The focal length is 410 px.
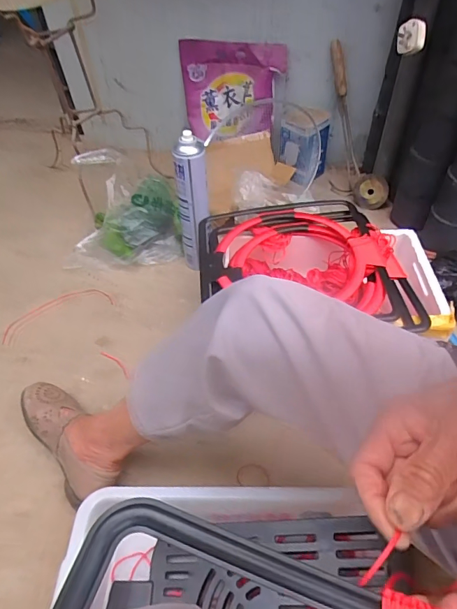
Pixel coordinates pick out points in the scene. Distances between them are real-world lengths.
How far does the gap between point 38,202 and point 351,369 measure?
1212 millimetres

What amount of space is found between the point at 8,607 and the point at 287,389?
52.3 cm

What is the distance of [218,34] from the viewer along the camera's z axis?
1362 millimetres

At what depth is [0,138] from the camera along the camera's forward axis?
4.827ft

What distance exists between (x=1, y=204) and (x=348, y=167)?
108.6cm

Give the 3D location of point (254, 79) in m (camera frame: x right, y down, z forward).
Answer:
(0.073, -0.629, 1.155)

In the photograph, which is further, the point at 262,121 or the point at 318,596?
the point at 262,121

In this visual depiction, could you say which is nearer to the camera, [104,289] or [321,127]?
[104,289]

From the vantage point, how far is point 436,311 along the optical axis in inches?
28.80

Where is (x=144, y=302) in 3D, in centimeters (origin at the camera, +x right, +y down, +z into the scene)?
(-19.1, -0.6, 93.7)

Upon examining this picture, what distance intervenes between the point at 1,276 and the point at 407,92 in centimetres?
106.9

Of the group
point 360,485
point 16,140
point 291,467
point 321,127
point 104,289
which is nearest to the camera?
point 360,485

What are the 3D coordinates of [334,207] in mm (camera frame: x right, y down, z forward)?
(228, -208, 886)

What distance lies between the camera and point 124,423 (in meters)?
0.58

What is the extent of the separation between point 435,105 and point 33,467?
102.8 centimetres

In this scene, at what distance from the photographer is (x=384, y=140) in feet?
3.52

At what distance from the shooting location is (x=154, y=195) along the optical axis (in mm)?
1052

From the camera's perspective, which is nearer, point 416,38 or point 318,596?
point 318,596

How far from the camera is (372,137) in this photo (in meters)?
1.13

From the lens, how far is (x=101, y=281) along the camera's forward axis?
1.01 meters

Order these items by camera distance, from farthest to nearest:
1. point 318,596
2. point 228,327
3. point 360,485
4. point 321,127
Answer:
point 321,127, point 228,327, point 360,485, point 318,596

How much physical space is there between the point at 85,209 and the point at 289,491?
0.93m

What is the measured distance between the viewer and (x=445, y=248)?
3.224 feet
